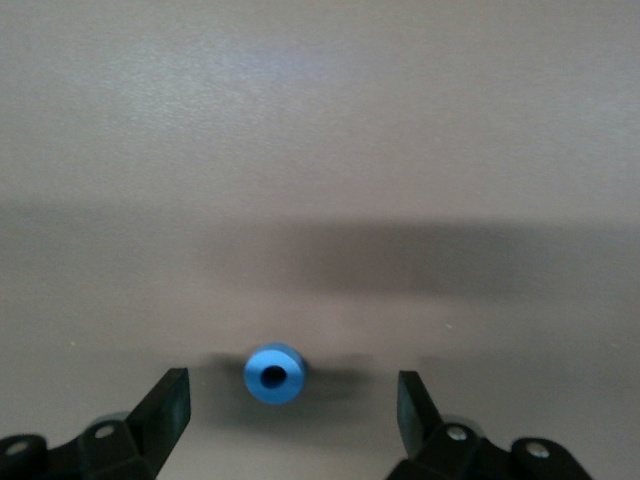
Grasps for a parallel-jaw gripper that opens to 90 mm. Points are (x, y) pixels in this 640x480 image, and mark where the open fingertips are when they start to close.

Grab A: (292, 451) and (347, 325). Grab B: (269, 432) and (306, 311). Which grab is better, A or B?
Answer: B

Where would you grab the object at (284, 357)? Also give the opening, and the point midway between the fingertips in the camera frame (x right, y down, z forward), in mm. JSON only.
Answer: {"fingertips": [[224, 354], [328, 387]], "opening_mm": 48, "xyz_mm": [-20, 56, 168]}

